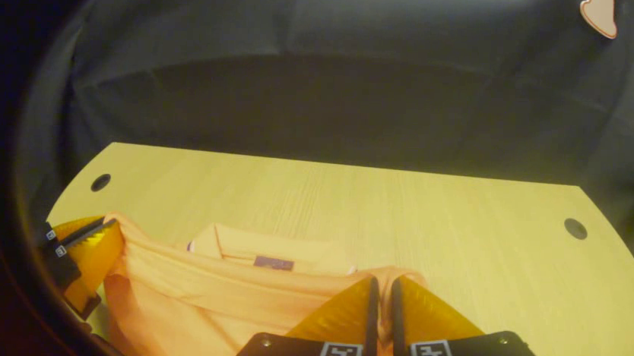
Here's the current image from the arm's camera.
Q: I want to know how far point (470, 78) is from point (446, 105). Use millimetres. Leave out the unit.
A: 63
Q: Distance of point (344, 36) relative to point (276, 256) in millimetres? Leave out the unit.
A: 315
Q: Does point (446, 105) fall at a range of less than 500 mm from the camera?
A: yes
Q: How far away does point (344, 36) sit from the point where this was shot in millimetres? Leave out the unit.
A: 280
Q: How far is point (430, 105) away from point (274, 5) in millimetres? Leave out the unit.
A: 294
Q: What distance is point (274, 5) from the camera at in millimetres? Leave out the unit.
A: 264
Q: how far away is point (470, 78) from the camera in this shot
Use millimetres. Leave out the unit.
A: 276
